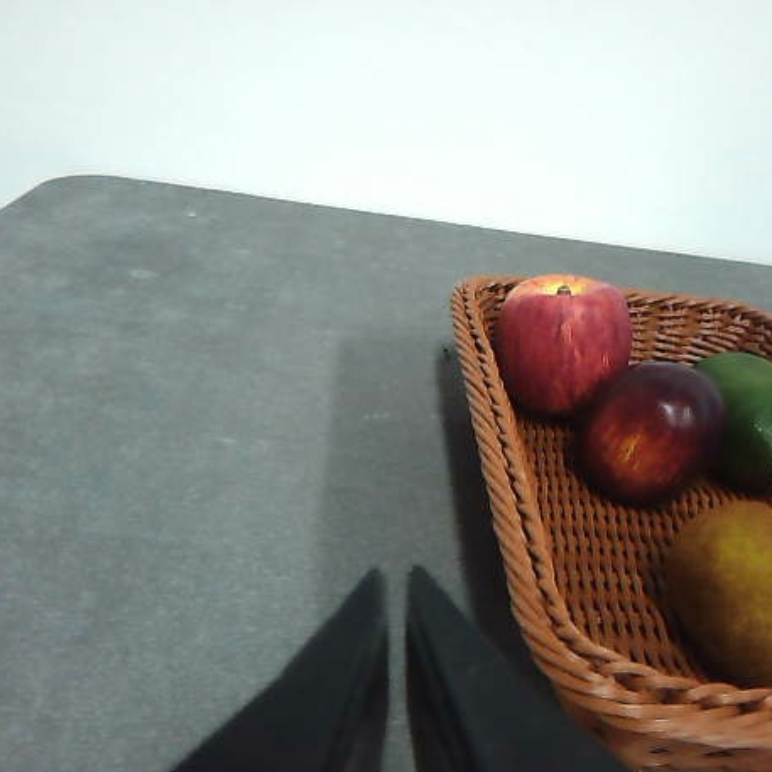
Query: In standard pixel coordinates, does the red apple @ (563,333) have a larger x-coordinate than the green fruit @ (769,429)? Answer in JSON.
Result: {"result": "no"}
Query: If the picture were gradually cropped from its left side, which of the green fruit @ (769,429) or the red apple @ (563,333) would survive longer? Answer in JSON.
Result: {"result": "the green fruit"}
